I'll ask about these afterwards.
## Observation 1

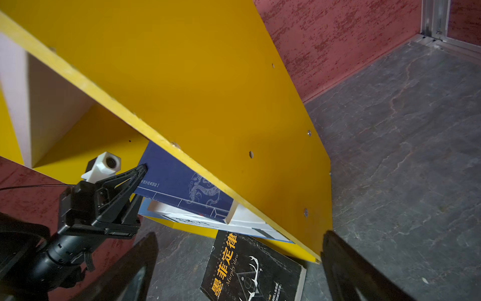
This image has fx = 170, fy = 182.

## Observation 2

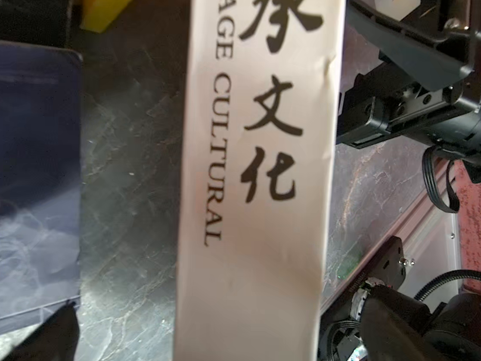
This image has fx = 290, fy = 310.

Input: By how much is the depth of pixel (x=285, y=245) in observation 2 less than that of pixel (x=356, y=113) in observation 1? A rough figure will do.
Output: 337 millimeters
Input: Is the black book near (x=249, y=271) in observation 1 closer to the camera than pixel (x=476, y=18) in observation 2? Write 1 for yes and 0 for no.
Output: 0
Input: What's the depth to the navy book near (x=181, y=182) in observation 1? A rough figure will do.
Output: around 214 millimeters
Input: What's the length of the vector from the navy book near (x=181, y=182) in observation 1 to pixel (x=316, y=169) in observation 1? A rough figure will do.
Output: around 221 millimeters
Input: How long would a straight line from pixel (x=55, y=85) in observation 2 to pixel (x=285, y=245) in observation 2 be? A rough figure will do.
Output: around 107 millimeters
